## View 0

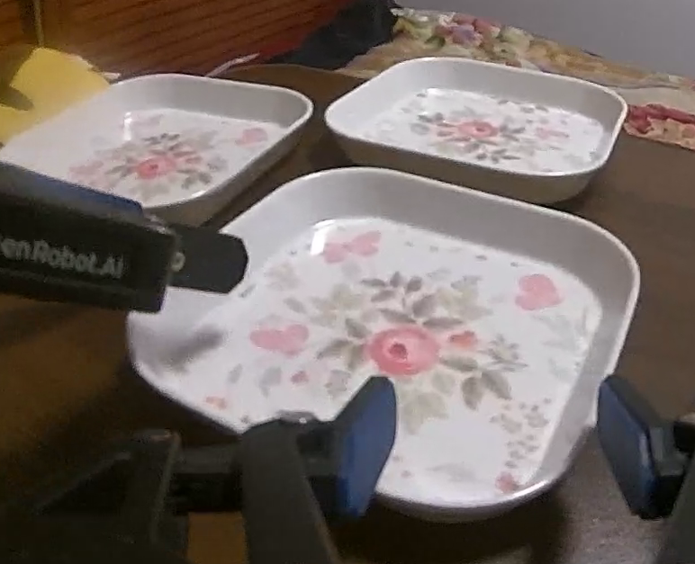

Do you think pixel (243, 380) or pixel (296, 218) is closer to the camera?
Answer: pixel (243, 380)
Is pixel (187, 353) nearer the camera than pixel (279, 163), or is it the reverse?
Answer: pixel (187, 353)
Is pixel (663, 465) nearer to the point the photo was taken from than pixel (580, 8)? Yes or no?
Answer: yes
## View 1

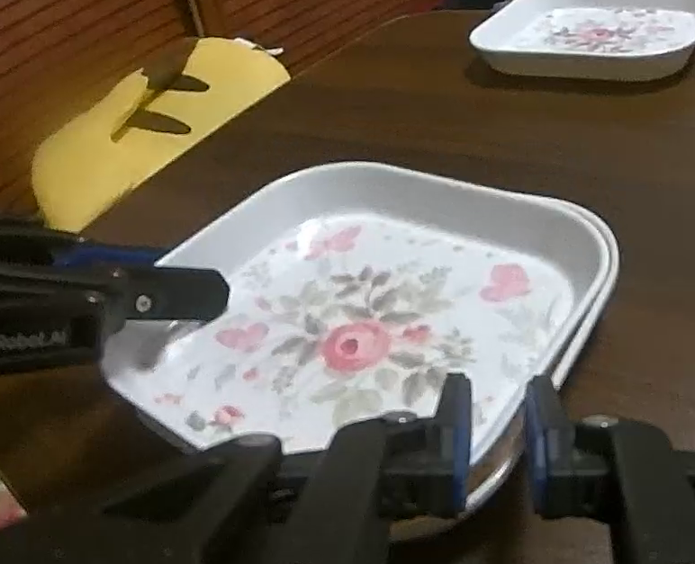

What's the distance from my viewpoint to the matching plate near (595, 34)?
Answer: 39.1 cm
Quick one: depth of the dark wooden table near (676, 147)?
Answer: 27.5 cm
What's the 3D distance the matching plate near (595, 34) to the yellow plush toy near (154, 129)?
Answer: 52.7 cm
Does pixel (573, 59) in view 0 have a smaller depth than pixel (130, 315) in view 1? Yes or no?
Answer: no
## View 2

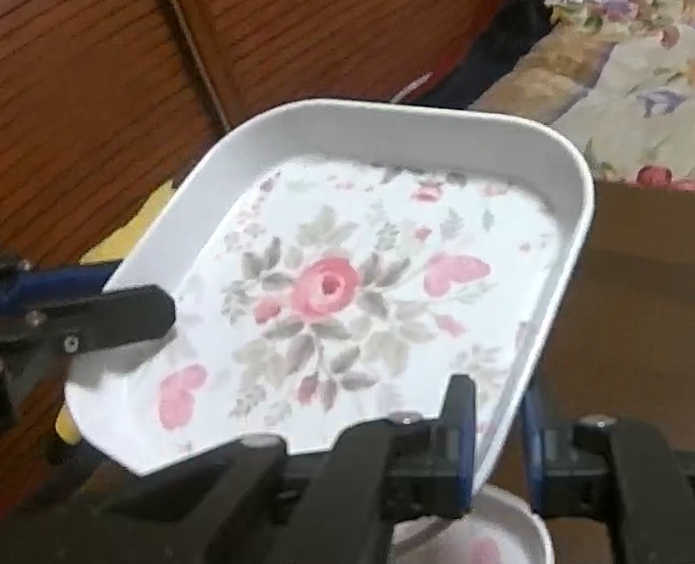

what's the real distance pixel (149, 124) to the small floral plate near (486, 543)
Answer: 78.3 cm
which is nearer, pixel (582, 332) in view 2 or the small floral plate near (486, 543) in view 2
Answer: the small floral plate near (486, 543) in view 2
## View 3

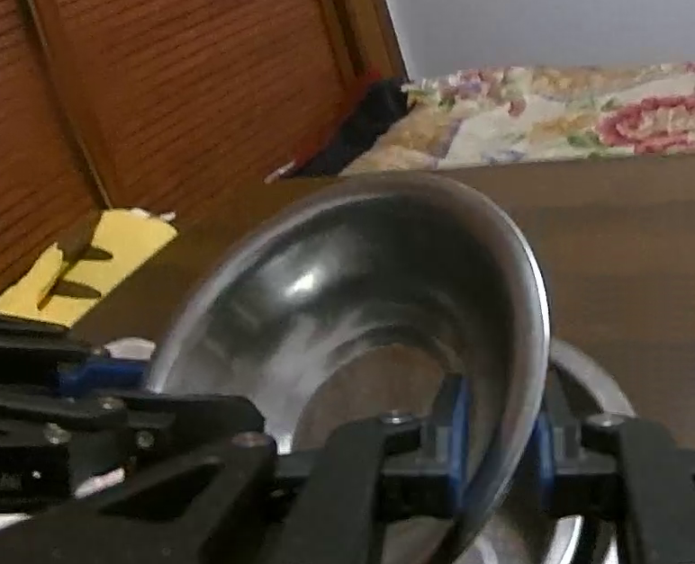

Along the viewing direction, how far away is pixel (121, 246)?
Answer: 90.0 cm
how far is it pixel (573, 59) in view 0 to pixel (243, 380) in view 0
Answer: 130.3 cm
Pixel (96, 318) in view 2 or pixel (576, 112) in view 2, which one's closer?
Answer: pixel (96, 318) in view 2
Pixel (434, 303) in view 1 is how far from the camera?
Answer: 18.9 cm
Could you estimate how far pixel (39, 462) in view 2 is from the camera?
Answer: 86.5 cm
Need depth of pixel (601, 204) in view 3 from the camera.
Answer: 39.5 cm
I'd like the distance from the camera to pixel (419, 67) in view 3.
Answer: 245.7 cm
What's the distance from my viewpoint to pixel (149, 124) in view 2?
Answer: 89.5 cm
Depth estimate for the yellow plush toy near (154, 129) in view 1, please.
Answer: 74.7 cm
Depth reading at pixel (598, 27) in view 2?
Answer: 118.5 cm
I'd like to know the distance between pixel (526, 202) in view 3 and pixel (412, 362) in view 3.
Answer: 28.2 cm
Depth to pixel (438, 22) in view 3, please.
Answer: 229.8 cm
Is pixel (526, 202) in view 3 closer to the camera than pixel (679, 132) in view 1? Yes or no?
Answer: no
